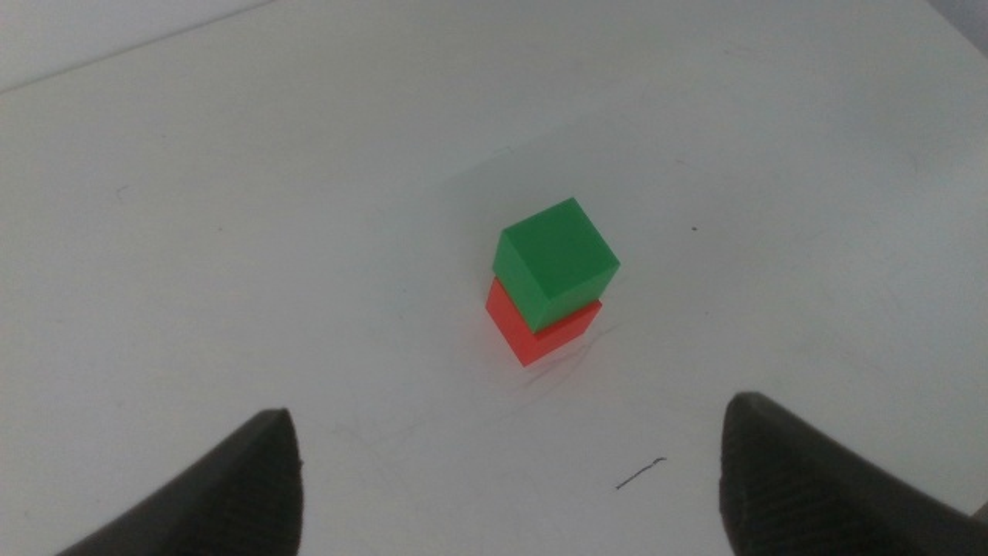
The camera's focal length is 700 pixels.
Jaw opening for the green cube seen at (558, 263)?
~0.062 m
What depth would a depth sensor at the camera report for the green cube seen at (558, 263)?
~0.379 m
